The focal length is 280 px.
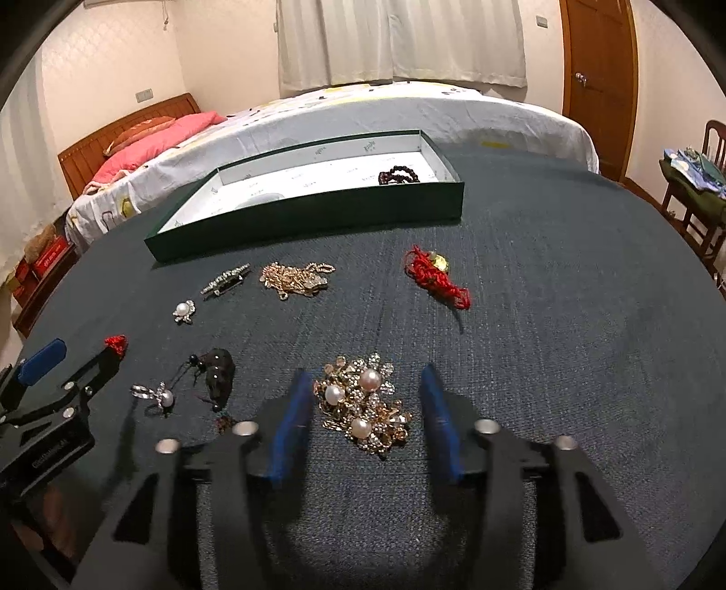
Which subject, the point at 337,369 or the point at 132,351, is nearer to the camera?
the point at 337,369

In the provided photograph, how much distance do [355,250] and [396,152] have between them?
0.791 ft

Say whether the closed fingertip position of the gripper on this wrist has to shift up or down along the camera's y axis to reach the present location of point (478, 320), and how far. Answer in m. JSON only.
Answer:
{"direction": "up", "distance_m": 0.028}

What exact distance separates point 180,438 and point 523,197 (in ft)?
1.146

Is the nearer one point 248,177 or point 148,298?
point 148,298

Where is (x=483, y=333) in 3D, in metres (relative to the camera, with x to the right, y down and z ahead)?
(0.064, 0.015, 0.143)

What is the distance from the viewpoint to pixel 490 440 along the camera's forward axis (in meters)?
0.064

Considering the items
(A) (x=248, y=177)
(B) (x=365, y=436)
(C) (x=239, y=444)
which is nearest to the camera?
(C) (x=239, y=444)

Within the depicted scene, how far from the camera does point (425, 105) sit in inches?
17.49

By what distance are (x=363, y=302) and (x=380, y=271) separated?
0.029 metres

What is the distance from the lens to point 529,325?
0.141 m

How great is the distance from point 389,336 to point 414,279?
0.155ft

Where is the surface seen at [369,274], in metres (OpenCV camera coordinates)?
(0.002, -0.021, 0.186)

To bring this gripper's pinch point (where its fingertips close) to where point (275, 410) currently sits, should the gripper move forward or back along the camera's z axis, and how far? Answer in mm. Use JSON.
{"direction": "back", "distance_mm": 46}

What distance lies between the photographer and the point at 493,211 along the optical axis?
22.7 centimetres

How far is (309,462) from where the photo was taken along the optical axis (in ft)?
0.352

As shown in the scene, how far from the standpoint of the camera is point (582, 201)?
0.234 metres

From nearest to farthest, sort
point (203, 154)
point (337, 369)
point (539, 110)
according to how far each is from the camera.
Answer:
1. point (337, 369)
2. point (539, 110)
3. point (203, 154)

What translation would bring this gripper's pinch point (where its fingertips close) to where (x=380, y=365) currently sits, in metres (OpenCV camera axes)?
(0.006, -0.007, 0.008)

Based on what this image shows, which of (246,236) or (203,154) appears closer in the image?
(246,236)

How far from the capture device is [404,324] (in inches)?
6.08

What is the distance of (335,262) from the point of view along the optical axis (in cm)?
20.1

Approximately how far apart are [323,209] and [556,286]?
18.6 centimetres

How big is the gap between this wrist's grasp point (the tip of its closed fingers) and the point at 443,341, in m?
0.045

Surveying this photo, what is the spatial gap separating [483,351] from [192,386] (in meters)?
0.168

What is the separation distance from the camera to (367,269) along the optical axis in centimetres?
19.0

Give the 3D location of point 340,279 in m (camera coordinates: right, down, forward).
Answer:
(-0.017, -0.017, 0.187)
